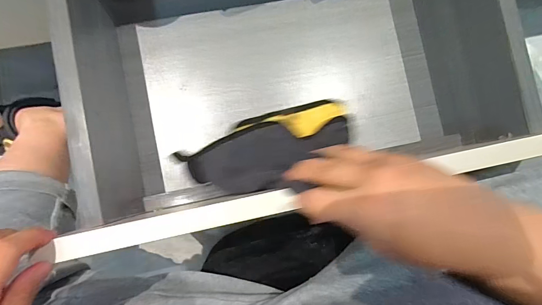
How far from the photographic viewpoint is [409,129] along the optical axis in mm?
466

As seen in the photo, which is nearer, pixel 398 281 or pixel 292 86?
pixel 398 281

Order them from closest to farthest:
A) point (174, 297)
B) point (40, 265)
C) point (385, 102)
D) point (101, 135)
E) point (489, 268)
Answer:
point (489, 268)
point (40, 265)
point (101, 135)
point (174, 297)
point (385, 102)

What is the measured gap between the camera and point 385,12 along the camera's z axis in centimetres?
47.7

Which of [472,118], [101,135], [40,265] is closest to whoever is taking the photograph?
[40,265]

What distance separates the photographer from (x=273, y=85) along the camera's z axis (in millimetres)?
454

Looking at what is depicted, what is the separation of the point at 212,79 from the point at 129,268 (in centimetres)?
43.6

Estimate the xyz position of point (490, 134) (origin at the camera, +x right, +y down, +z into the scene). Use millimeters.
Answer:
(257, -21, 384)

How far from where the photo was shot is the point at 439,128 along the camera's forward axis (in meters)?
0.477

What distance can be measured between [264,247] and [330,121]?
240 millimetres

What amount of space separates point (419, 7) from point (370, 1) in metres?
0.069

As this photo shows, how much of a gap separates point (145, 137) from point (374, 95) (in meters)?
0.320

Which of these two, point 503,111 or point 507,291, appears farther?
point 503,111

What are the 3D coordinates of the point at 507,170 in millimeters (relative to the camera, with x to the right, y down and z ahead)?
(269, 20, 374)

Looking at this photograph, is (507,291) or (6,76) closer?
(507,291)

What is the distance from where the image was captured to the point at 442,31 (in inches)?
17.17

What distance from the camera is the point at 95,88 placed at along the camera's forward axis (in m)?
0.340

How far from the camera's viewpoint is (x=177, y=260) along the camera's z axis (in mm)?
676

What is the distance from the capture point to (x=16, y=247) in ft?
0.704

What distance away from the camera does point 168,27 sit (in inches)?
17.56

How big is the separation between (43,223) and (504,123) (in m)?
0.575

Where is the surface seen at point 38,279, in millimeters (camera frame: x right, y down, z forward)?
(-165, 90, 234)

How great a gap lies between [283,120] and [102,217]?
7.46 inches
